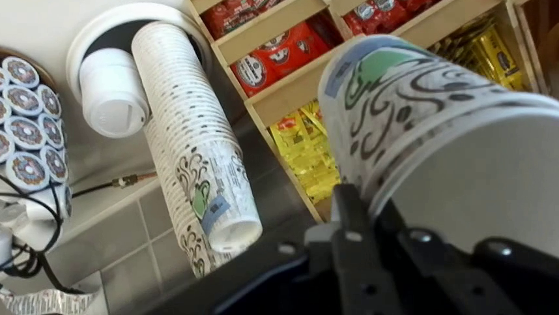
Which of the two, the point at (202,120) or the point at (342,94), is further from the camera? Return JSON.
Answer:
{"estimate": "point at (202,120)"}
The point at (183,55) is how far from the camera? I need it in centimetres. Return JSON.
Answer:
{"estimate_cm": 67.5}
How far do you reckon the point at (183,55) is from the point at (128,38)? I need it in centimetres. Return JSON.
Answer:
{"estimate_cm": 10.6}
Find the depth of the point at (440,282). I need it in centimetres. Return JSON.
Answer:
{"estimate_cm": 10.1}
